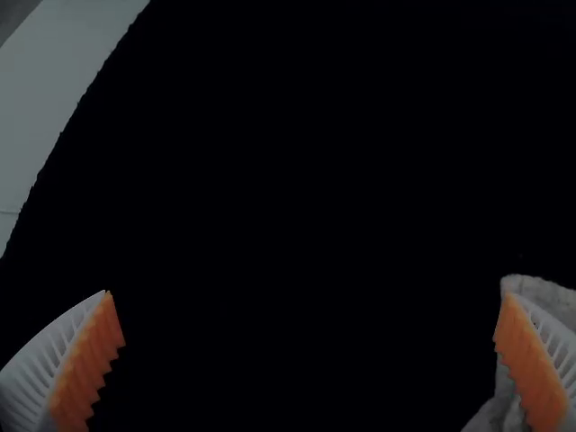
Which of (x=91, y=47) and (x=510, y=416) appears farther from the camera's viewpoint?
(x=91, y=47)

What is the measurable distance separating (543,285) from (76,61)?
17.37 inches

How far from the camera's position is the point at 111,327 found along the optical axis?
10.6 cm

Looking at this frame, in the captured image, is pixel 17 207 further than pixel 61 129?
No

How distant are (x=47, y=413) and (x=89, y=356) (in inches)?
0.81

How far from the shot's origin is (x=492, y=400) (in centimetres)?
21.5

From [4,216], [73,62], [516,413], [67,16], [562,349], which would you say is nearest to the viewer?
[562,349]

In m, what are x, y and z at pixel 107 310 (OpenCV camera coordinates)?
(-0.048, 0.020, 0.105)

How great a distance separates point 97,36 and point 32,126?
0.466ft

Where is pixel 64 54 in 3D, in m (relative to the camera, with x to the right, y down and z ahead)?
(-0.258, -0.176, 0.421)

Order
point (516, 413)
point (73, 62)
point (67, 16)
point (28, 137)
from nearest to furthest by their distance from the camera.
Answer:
point (516, 413), point (28, 137), point (73, 62), point (67, 16)

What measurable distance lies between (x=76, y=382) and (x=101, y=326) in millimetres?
17

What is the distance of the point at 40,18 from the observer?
483mm

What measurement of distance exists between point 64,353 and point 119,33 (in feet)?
1.456

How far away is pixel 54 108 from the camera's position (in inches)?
14.45

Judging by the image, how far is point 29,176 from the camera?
1.044 feet

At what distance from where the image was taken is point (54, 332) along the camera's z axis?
0.090m

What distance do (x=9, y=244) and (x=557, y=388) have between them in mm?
308

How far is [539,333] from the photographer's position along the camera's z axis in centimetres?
9.8

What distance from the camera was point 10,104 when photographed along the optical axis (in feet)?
1.225

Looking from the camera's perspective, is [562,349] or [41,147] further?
[41,147]

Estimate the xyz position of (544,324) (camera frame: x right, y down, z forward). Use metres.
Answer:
(0.053, 0.023, 0.100)

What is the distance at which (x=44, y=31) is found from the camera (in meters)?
0.459
